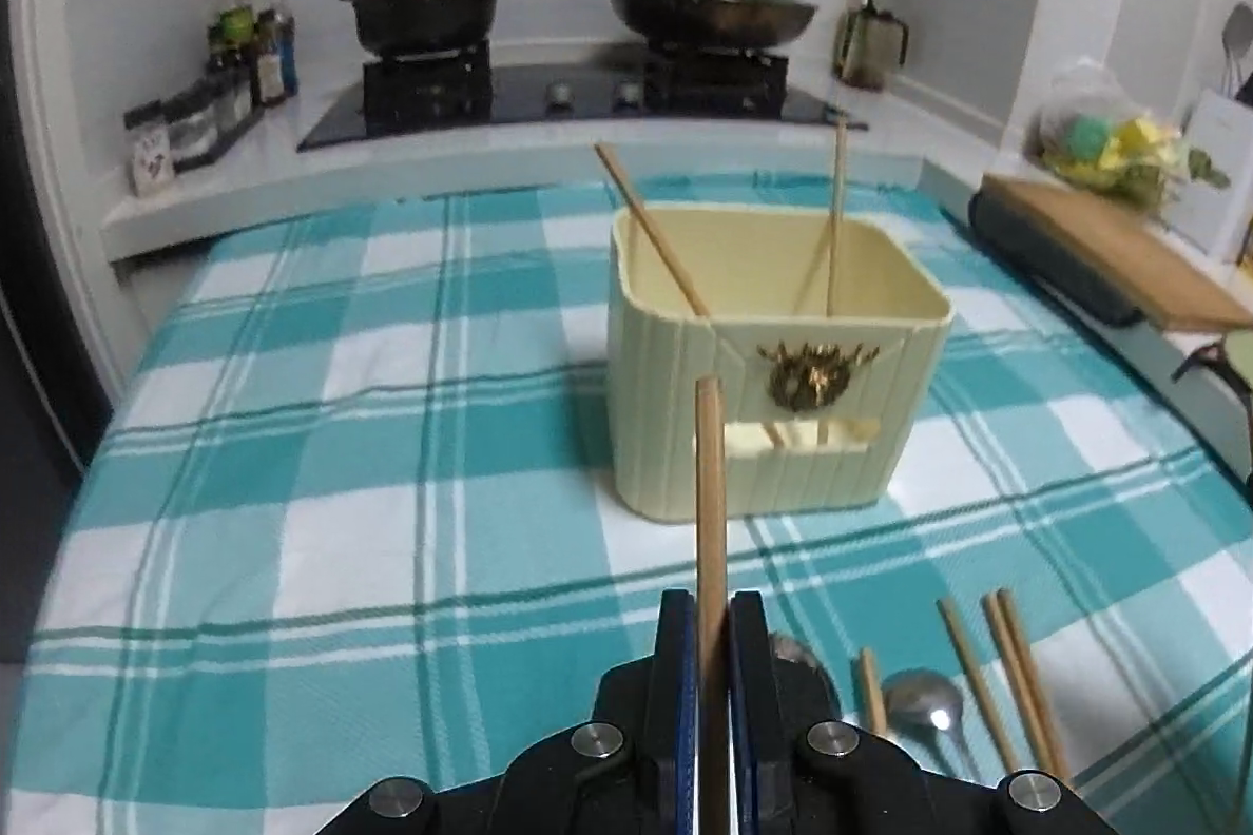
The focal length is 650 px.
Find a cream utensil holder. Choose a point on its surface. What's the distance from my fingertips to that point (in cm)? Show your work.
Where the fingertips would meet: pixel (703, 615), depth ≈ 13.1 cm
Cream utensil holder: pixel (753, 259), depth ≈ 37.7 cm
Ahead = object depth - fingertip depth = 37.7 - 13.1 = 24.6 cm
Right of the fingertips ≈ 3.0 cm
Down from the fingertips ≈ -14.6 cm
Total distance = √(ahead² + right² + down²) = √(24.6² + 3.0² + (-14.6)²) = 28.8 cm
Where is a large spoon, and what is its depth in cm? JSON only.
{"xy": [923, 702], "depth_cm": 25.8}
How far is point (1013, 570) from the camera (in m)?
0.338
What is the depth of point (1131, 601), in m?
0.324
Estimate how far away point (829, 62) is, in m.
1.181
